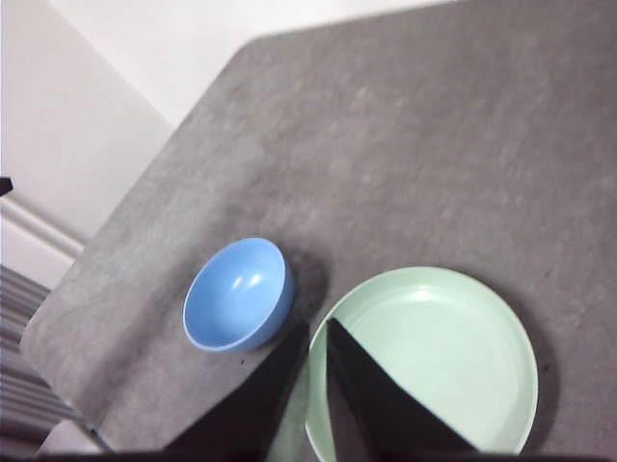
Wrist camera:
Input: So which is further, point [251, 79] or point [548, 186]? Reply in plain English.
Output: I think point [251, 79].
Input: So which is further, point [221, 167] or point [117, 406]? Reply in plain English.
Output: I think point [221, 167].
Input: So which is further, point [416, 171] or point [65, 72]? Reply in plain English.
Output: I think point [65, 72].
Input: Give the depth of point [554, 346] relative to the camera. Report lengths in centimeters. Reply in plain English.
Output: Maybe 34.8 cm.
